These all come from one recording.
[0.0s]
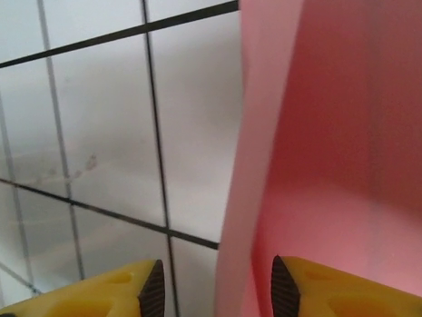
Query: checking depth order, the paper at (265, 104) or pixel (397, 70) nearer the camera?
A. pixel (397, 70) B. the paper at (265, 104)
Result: A
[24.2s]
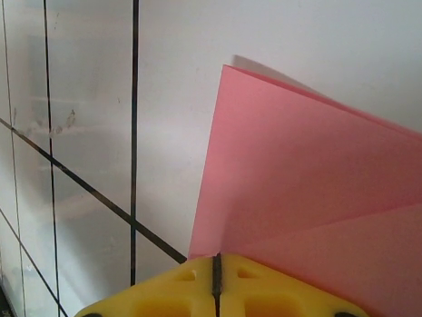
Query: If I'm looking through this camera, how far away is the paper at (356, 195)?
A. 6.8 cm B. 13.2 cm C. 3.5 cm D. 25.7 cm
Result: A
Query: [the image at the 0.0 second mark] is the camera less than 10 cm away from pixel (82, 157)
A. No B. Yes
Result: A
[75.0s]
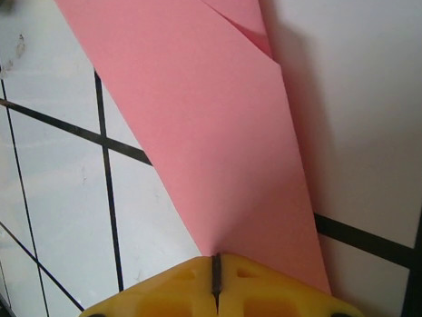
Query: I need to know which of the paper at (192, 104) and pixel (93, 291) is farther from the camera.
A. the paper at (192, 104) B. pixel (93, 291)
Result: B
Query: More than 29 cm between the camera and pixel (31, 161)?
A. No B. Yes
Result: A
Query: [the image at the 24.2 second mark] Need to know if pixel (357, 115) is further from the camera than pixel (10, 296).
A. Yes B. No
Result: B
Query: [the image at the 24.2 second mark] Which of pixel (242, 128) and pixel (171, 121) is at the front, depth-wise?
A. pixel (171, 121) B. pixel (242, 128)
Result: B
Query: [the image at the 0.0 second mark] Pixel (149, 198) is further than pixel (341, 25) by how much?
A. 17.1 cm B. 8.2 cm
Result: B
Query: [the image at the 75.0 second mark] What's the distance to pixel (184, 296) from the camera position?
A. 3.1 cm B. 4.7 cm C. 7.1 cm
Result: C
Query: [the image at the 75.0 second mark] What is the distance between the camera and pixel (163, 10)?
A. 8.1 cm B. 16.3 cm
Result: A
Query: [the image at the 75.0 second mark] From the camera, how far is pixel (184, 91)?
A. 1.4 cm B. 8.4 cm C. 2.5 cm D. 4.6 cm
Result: B
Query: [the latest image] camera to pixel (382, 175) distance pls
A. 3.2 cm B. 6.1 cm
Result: B
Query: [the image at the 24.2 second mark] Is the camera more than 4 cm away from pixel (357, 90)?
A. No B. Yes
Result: B
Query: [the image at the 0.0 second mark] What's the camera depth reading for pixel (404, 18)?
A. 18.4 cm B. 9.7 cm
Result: B
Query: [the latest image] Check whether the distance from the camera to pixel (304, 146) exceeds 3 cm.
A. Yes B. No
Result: A
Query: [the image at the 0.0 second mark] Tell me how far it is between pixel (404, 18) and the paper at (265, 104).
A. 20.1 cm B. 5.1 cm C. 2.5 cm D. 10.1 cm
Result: B
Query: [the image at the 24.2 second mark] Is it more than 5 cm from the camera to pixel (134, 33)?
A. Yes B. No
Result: A
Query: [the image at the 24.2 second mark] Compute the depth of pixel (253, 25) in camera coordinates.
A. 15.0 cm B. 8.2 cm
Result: B
